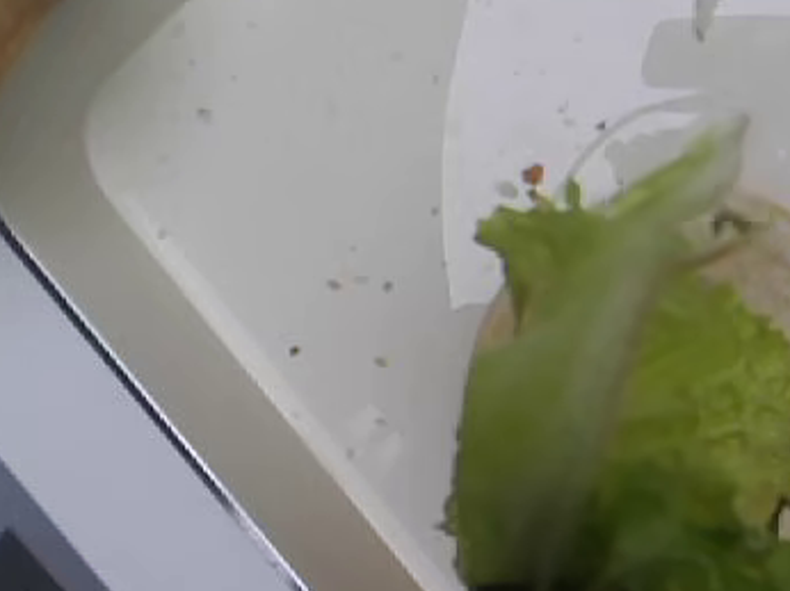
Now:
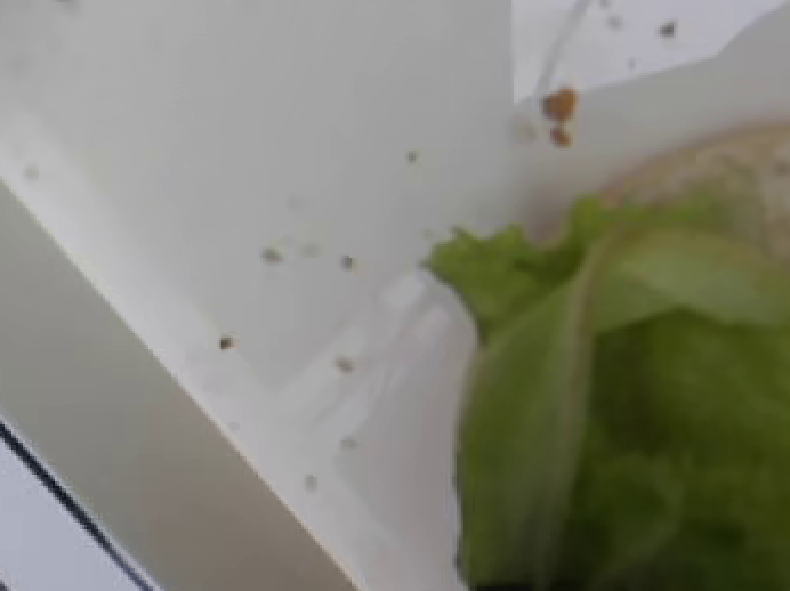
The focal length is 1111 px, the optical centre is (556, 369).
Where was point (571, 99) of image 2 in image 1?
[541, 170]
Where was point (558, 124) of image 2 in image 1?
[532, 186]
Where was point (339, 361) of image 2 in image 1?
[377, 360]
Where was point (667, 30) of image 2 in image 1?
[601, 126]
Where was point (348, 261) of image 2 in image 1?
[388, 285]
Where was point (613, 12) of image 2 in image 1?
[566, 116]
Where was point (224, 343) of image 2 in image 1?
[293, 351]
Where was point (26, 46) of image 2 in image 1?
[171, 147]
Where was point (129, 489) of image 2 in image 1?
[227, 450]
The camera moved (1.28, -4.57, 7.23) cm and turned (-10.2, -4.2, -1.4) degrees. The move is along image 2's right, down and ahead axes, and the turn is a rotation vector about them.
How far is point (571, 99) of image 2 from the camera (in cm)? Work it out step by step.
In image 1: (541, 170)
Lens distortion: small
Without the rotation = (541, 170) rotated by (10.2, 4.2, 1.4) degrees = (632, -43)
Parallax in y = -43 - 99 = -142 px
Pixels from centre = -43 - 369 = -412 px
Depth = (focal length * move down - pixels from centre * move ahead) / parallax = (1111 * (-4.57) - (-412) * 7.23) / (-142) = (-5077.27 - (-2978.76)) / (-142) = -2098.51 / (-142) = 14.8 cm
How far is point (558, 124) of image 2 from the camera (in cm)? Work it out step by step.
In image 1: (532, 186)
Lens distortion: small
Without the rotation = (532, 186) rotated by (10.2, 4.2, 1.4) degrees = (622, -26)
Parallax in y = -26 - 124 = -150 px
Pixels from centre = -26 - 369 = -395 px
Depth = (focal length * move down - pixels from centre * move ahead) / parallax = (1111 * (-4.57) - (-395) * 7.23) / (-150) = (-5077.27 - (-2855.85)) / (-150) = -2221.42 / (-150) = 14.8 cm
